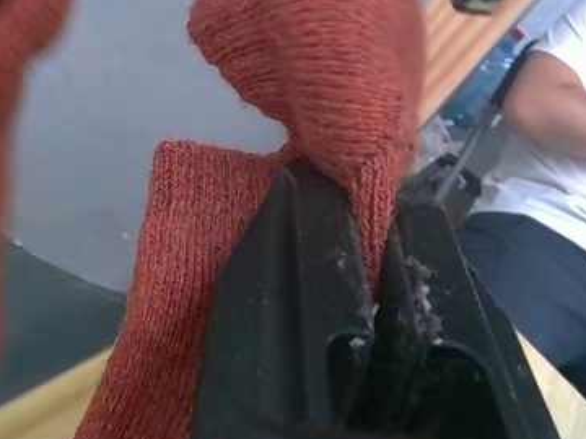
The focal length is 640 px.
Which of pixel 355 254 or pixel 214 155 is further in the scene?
pixel 214 155

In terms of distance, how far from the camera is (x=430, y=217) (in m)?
0.078

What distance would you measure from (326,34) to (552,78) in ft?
2.850

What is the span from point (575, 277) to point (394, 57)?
86.9 centimetres

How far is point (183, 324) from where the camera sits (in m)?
0.090

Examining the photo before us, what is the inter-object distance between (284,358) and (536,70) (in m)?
0.891

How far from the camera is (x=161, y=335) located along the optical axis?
89mm

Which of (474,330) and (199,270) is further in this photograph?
(199,270)

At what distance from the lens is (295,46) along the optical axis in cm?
8.0

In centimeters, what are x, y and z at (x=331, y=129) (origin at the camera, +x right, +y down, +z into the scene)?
(0.5, -1.1, 8.0)

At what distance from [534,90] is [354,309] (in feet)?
2.878

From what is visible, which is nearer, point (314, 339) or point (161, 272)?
point (314, 339)

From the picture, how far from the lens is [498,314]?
7.3cm

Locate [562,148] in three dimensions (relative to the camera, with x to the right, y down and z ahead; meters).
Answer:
(0.366, -0.097, 0.871)

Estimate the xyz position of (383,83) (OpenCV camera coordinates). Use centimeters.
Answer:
(1.1, -1.7, 7.9)

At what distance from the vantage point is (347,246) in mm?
72

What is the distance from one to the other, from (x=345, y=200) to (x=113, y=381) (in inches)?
1.58

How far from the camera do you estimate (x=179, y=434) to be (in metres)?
0.087

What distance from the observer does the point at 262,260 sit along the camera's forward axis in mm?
73

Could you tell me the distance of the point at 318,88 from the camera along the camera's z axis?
3.14 inches

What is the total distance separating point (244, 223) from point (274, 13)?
0.099ft
